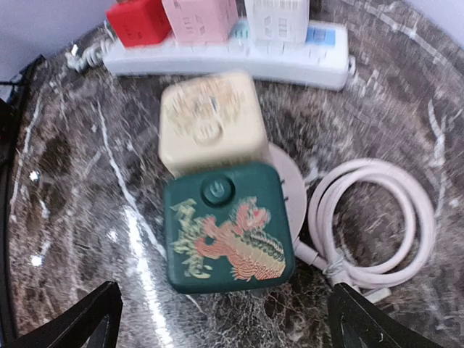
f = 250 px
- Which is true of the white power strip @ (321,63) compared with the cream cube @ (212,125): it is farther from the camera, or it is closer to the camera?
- Farther
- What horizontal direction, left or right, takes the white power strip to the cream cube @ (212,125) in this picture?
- Left
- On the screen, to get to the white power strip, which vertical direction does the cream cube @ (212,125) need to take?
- Up
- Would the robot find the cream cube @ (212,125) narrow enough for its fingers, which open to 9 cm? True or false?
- True
